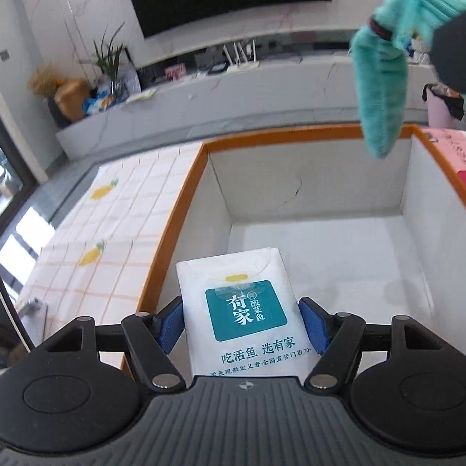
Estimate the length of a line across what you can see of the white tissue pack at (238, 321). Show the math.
Actual size: about 5.5 cm
Opposite edges: (186, 329), (299, 312)
Apparent size = sqrt((299 - 186)^2 + (329 - 312)^2) = 114 px
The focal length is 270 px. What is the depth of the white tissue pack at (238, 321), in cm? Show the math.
Distance = focal length * actual size / apparent size = 270 * 5.5 / 114 = 13.0 cm
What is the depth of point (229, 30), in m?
1.296
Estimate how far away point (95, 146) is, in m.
1.781
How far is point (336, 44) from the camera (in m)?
1.287
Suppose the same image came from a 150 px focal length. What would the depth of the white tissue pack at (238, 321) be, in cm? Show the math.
Distance = focal length * actual size / apparent size = 150 * 5.5 / 114 = 7.2 cm
